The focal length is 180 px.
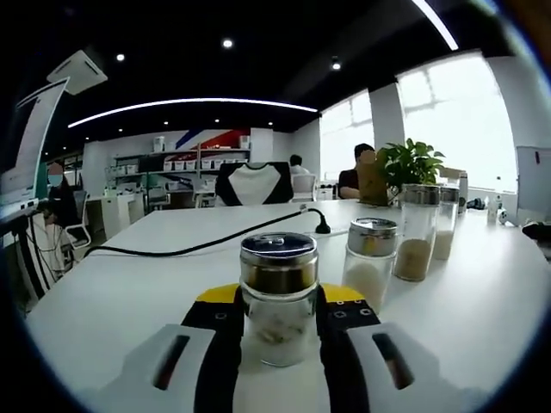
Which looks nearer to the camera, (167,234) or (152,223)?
(167,234)

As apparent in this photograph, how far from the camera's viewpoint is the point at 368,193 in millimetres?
926

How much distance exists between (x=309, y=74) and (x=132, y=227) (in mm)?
3411

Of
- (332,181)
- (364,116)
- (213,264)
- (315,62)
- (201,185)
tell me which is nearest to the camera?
(213,264)

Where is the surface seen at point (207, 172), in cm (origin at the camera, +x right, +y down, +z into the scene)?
(-197.7, -87.5, 445.7)

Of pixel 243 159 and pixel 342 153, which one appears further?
pixel 243 159

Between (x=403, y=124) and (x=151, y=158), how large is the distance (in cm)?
432.4

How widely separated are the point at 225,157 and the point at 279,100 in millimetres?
2077

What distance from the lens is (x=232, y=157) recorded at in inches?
185.70

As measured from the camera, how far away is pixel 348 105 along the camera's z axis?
315.1 centimetres

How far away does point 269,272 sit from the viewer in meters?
0.083

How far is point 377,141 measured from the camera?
256.6 cm

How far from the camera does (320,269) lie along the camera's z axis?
0.241 metres

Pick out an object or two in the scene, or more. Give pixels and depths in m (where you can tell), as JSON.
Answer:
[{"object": "white table", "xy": [129, 292]}, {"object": "glass bottle", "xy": [278, 297]}, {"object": "potted plant", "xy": [411, 165], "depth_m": 0.689}, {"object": "seated person", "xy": [355, 172]}, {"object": "black cable", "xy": [207, 243]}]

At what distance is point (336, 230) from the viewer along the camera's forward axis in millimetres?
444

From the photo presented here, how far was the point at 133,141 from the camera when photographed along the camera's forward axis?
3540 millimetres

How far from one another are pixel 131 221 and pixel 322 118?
4793 millimetres

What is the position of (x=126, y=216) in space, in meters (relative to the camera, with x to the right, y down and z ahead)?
(-2.614, 0.184, 2.221)
